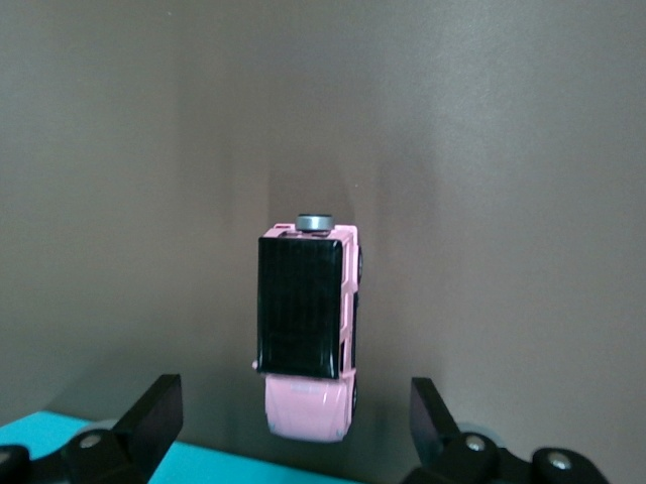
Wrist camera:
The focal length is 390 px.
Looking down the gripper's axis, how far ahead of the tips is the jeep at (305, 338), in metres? 0.025
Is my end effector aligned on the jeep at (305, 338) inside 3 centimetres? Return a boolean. True
